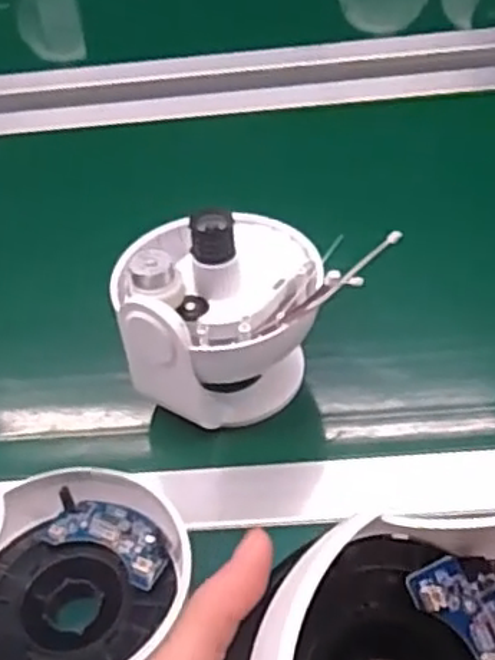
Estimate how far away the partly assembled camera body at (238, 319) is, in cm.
47.5
